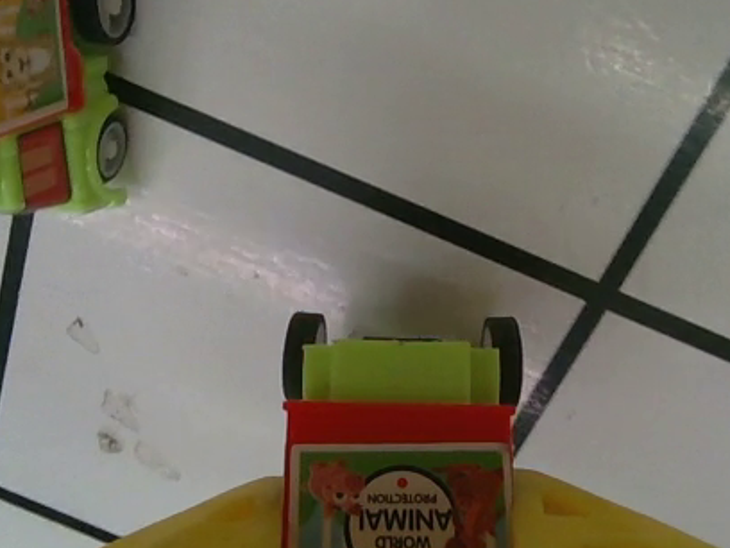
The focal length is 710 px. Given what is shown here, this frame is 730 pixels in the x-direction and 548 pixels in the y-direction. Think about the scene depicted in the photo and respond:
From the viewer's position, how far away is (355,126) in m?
0.11

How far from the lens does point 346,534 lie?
3.09 inches

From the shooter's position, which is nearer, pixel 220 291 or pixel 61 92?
pixel 61 92

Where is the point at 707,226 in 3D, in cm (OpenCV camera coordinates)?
(5.5, -0.8, 11.1)

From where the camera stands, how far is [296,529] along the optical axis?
78 mm

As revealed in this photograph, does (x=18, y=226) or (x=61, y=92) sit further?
(x=18, y=226)

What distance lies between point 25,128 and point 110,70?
0.03 metres

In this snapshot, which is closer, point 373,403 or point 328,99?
point 373,403

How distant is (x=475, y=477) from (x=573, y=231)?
51 mm

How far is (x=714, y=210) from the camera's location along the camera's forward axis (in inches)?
4.31

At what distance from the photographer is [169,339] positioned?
0.448 feet

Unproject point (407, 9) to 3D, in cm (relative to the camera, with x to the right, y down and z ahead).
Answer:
(0.6, -3.9, 10.5)

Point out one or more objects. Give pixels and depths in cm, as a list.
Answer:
- red-topped green plastic truck [396, 368]: 8.5 cm

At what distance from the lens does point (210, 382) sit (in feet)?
0.46

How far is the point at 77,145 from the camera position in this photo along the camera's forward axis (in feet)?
0.34

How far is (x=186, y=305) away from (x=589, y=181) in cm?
7.5

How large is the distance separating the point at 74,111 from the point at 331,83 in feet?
0.13

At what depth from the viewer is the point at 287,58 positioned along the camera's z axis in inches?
4.35
